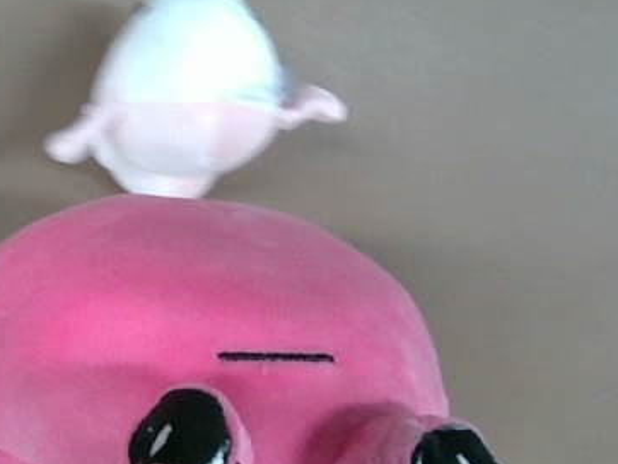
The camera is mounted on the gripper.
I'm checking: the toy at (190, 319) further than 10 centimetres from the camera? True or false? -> true
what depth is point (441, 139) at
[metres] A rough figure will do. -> Along the camera's viewing axis, point (441, 139) is 0.60 metres out.
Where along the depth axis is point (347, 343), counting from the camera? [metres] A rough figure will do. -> The camera is separated from point (347, 343) by 0.20 metres.
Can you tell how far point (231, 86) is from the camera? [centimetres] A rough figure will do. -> Point (231, 86) appears at a camera distance of 34 centimetres.
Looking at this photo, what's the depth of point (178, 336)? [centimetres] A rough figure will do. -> Along the camera's viewing axis, point (178, 336) is 18 centimetres out.
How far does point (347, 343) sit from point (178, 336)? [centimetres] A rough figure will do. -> Measured in 3D, the distance from point (178, 336) to point (347, 343) is 5 centimetres.
